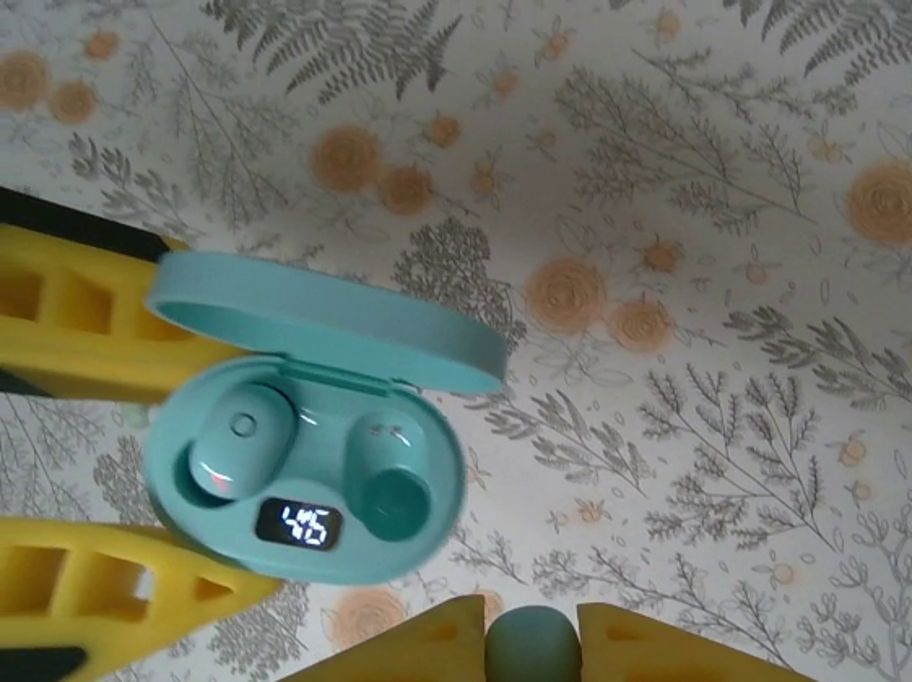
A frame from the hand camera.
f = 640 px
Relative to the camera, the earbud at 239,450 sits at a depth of 111 millimetres.
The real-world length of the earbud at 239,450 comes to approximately 21 millimetres.
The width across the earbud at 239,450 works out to 15 millimetres.
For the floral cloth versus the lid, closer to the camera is the lid.
